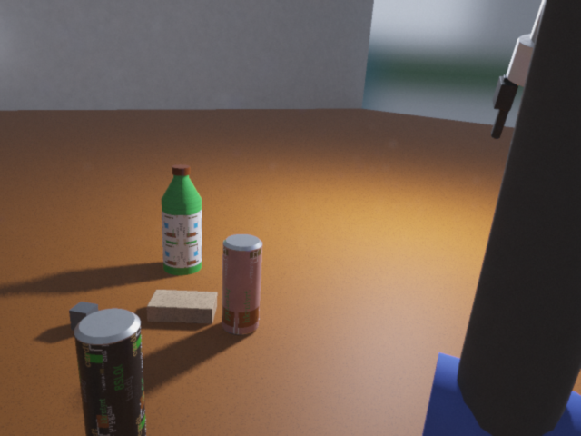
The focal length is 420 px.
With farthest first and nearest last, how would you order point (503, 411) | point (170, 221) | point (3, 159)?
point (3, 159) > point (170, 221) > point (503, 411)

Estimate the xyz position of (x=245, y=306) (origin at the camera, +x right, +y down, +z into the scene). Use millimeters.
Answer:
(-61, 120, 573)

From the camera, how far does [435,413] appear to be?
308 mm

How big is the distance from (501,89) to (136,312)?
630mm

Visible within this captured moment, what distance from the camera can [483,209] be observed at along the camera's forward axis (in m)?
1.290

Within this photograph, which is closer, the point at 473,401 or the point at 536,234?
the point at 536,234

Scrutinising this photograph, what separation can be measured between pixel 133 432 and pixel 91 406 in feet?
0.164

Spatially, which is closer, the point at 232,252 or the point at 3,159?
the point at 232,252

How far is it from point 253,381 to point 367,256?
447 mm

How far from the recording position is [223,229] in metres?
0.983

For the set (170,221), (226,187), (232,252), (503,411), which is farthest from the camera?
(226,187)

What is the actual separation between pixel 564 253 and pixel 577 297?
0.030 m

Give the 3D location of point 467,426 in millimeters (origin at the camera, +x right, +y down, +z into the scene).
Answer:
(126, 147, 300)

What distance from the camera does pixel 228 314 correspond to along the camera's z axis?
581 millimetres

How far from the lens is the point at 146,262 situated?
78.9 centimetres

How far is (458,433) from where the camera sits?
0.300 meters

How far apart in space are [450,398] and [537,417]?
0.056 metres

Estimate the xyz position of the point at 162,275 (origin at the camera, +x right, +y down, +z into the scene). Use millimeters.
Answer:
(-224, 101, 745)

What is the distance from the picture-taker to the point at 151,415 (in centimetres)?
44.6

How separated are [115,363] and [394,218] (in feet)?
2.974

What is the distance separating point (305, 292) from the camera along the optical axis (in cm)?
72.0

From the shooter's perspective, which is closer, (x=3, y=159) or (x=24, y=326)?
(x=24, y=326)

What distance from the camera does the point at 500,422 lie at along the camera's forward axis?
28.7 centimetres
